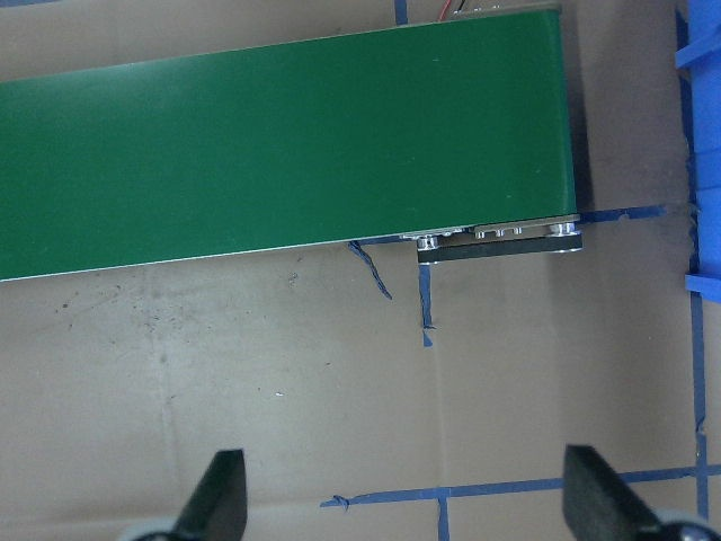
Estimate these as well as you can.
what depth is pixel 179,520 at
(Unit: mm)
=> 113 mm
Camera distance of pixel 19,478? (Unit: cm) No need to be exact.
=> 49 cm
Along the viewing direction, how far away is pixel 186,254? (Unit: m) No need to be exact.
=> 0.40 m
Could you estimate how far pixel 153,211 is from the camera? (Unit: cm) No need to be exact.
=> 40 cm
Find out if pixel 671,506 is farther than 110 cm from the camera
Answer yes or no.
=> no
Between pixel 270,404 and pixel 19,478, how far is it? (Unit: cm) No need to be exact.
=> 25 cm
